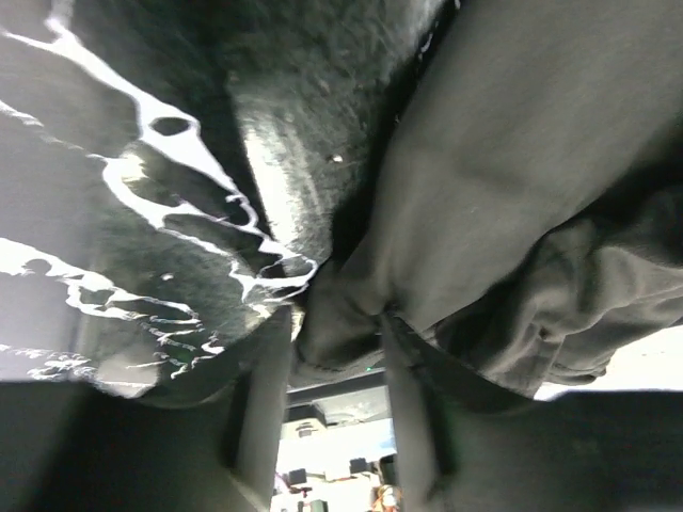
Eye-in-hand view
Farther one, the spot at pixel column 630, row 96 or the spot at pixel column 615, row 253? Tell me briefly. The spot at pixel column 615, row 253 is deeper.
How much distance separates the camera from the spot at pixel column 142, row 332? Tell me briefly. That's 15 cm.
Give the pixel coordinates of the black cloth. If something is missing from the image, reply 'absent'. column 512, row 160
